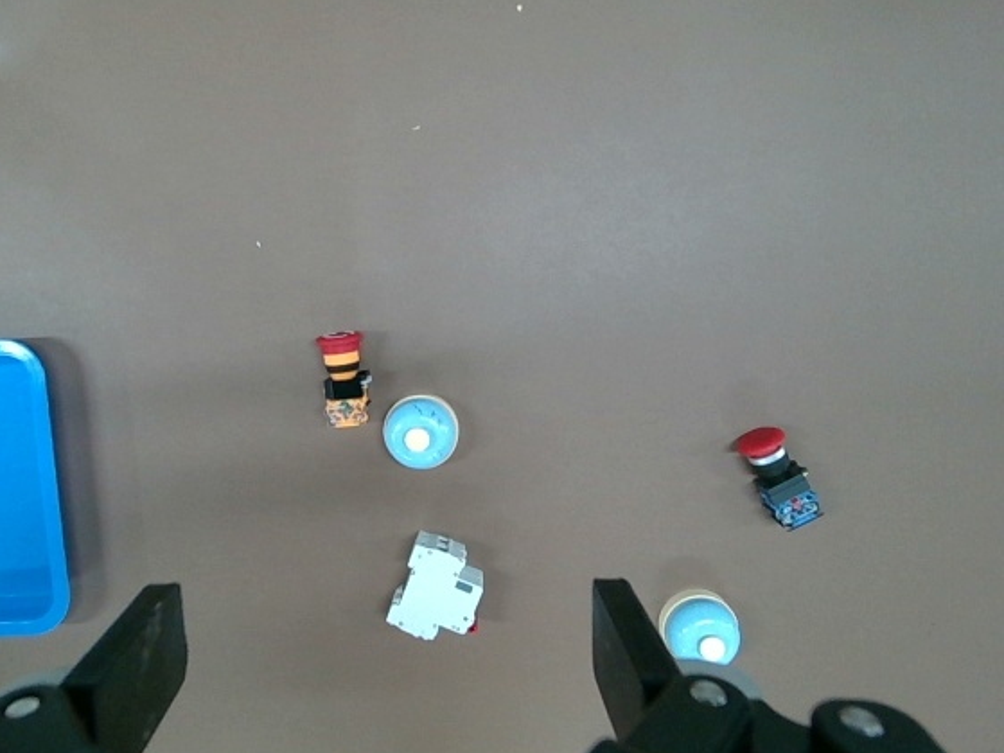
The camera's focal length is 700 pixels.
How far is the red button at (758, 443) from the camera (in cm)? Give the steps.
Actual size ≈ 3.5 cm
Edges: (737, 443), (783, 443)
Size in the image = 783 - 737 = 46 px
Distance = focal length * actual size / size in the image = 700 * 3.5 / 46 = 53.3 cm
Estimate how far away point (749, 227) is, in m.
0.569
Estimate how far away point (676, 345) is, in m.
0.582
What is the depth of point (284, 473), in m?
0.616
